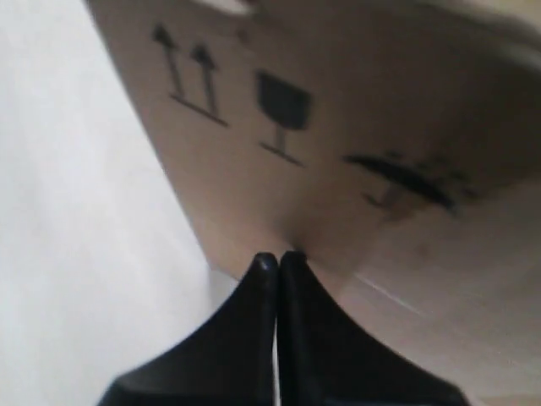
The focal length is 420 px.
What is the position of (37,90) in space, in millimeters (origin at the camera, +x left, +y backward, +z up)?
(164, -297, 68)

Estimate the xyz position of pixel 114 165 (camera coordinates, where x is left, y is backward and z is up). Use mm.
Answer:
(99, -267, 14)

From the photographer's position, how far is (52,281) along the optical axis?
0.762 ft

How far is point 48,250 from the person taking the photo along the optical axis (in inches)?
9.47

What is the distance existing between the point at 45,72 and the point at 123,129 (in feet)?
0.27

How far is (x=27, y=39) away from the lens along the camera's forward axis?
32.1cm

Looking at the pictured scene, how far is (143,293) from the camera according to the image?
228 millimetres

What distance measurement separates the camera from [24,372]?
21.0 centimetres

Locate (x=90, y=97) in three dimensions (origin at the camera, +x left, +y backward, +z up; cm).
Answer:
(12.5, -29.4, 6.2)

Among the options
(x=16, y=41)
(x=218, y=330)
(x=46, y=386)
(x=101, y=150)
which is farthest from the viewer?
(x=16, y=41)

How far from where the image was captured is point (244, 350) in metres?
0.07

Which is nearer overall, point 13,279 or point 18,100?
point 13,279

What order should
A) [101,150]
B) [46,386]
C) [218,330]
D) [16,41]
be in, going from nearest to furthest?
1. [218,330]
2. [46,386]
3. [101,150]
4. [16,41]

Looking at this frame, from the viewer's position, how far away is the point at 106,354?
0.21 meters

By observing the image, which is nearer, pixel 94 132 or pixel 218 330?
pixel 218 330

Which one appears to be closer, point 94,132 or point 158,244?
point 158,244

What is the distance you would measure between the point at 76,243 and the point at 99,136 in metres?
0.07

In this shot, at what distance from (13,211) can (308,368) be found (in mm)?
250

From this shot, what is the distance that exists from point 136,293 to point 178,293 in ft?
0.08

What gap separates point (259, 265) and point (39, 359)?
0.17 meters

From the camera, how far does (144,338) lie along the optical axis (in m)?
0.22

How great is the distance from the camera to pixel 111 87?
0.978 feet

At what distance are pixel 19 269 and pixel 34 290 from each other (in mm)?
17
